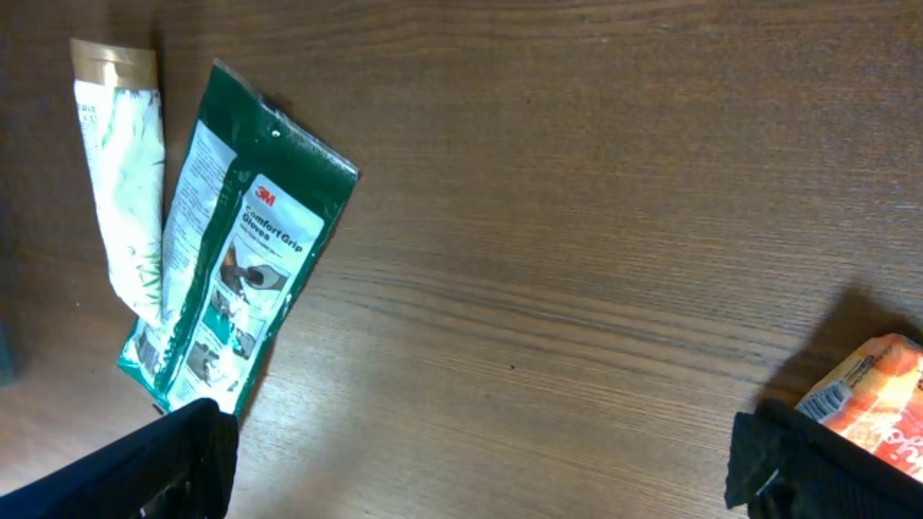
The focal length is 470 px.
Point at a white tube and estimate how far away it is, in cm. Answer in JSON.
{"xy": [117, 94], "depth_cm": 31.6}
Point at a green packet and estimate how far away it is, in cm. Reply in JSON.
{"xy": [264, 188], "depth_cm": 32.1}
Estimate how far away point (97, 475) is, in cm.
6.1
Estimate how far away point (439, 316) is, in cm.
29.6
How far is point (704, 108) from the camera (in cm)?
21.7
